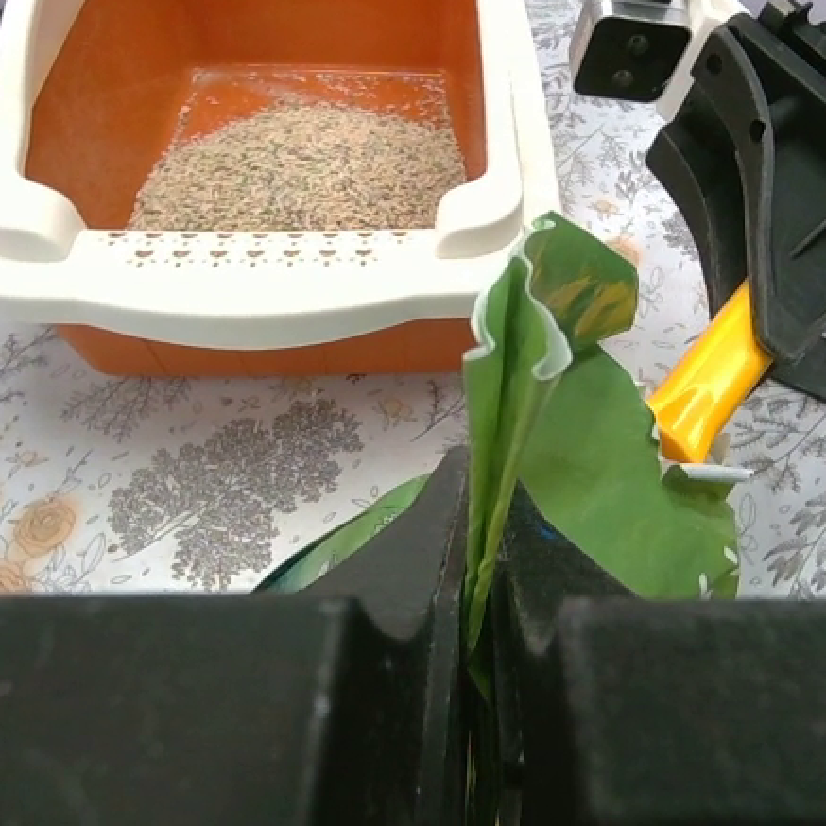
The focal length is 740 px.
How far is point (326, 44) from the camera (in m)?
0.59
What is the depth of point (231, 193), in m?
0.48
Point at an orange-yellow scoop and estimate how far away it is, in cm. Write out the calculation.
Position in the image: (722, 367)
Opposite edges: (687, 354), (743, 399)
Apparent size = sqrt((743 - 687)**2 + (399 - 354)**2) = 72 px
True size ~ 2.1 cm
Distance from the camera = focal length * true size / apparent size = 740 * 2.1 / 72 = 21.6 cm
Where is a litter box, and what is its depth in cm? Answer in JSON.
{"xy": [152, 33], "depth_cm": 52.3}
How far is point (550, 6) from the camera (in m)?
0.71
